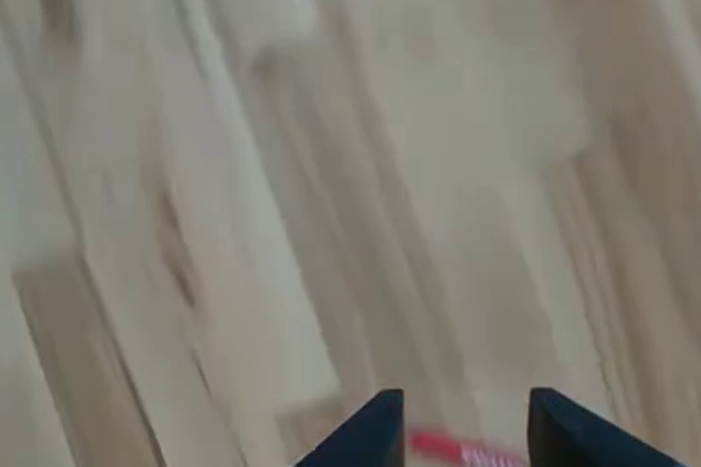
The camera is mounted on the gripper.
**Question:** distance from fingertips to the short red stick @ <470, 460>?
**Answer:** I estimate 14.3 centimeters.

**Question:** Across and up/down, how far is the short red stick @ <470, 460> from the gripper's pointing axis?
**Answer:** It's 1.2 centimeters to the right and 8.7 centimeters down.

